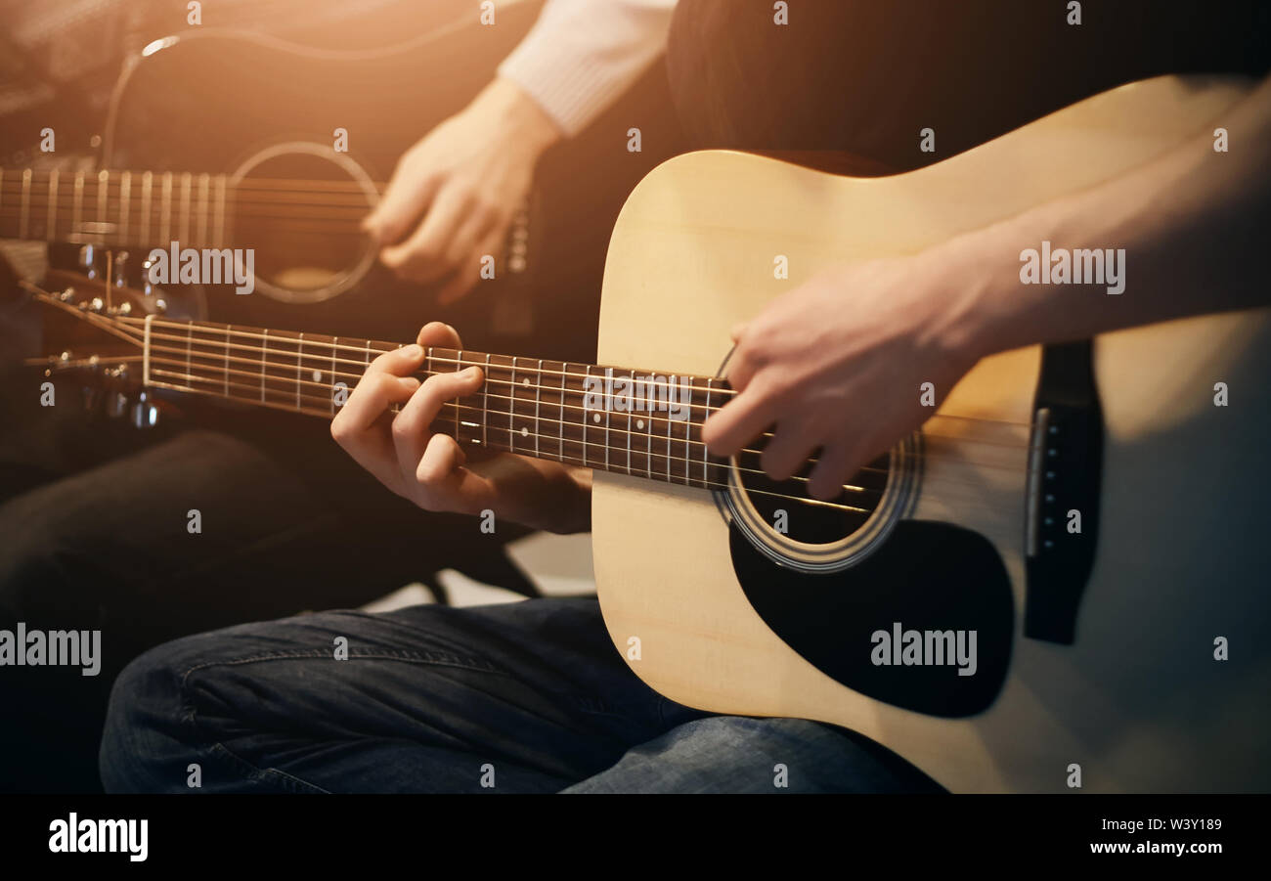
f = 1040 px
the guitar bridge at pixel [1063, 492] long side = 176 mm
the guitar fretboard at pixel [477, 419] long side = 436 mm
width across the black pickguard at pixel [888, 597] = 115 mm
